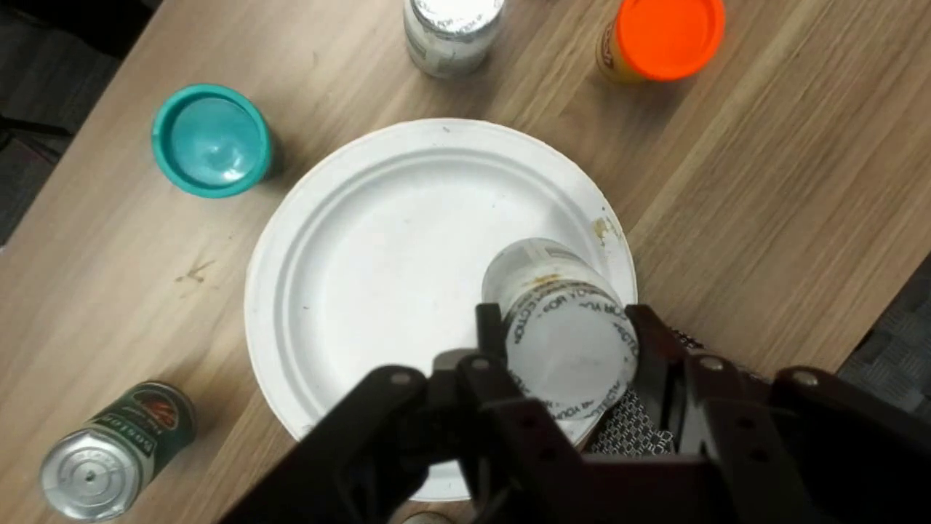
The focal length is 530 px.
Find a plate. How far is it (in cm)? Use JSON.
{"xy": [389, 228], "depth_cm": 30.3}
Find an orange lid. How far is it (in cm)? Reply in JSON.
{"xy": [667, 30], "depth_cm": 25.0}
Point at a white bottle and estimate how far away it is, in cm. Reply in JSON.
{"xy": [570, 343], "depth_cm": 15.2}
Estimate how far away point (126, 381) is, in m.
0.305
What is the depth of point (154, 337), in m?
0.303
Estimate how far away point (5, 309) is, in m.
0.293
